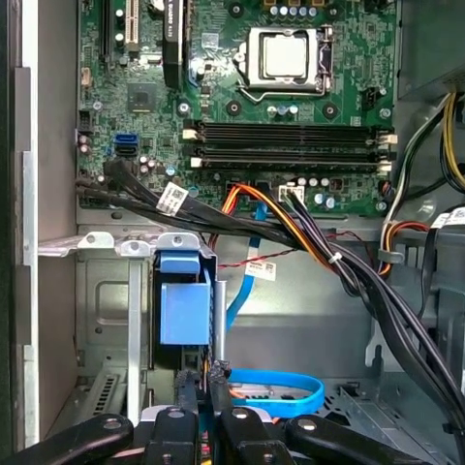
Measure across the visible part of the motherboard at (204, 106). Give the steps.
Physical size ≈ 24.3 cm
Edges: (78, 106), (392, 108)
Size in pixels = √((392 - 78)² + (108 - 106)²) = 314 px
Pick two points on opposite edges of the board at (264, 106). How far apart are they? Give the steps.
Physical size ≈ 24.3 cm
Edges: (79, 102), (392, 109)
Size in pixels = √((392 - 79)² + (109 - 102)²) = 313 px
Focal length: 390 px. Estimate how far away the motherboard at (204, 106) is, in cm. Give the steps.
Distance from the camera = focal length · physical size / size in pixels = 390 · 24.3 / 314 = 30.2 cm
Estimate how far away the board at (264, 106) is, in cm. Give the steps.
Distance from the camera = focal length · physical size / size in pixels = 390 · 24.3 / 313 = 30.3 cm
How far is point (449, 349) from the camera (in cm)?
29.5
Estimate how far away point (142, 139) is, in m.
0.295
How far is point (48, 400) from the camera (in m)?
0.233
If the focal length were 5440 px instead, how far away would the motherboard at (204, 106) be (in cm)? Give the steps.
Distance from the camera = focal length · physical size / size in pixels = 5440 · 24.3 / 314 = 421.0 cm
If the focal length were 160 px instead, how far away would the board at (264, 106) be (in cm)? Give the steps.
Distance from the camera = focal length · physical size / size in pixels = 160 · 24.3 / 313 = 12.4 cm
